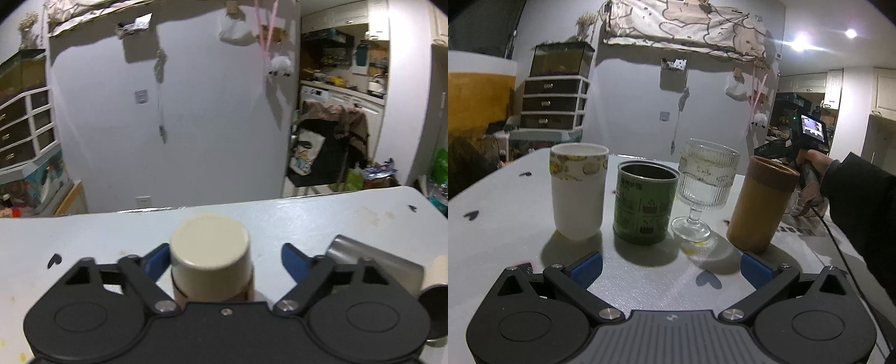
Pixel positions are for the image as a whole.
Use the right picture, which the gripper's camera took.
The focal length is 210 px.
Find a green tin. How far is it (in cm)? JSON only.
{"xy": [643, 204], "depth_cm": 22.6}
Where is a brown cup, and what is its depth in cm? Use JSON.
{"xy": [761, 207], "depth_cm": 24.8}
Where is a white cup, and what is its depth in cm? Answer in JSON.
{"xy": [578, 193], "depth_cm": 19.3}
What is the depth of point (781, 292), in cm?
7.3
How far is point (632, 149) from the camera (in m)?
1.20
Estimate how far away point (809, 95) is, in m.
2.06
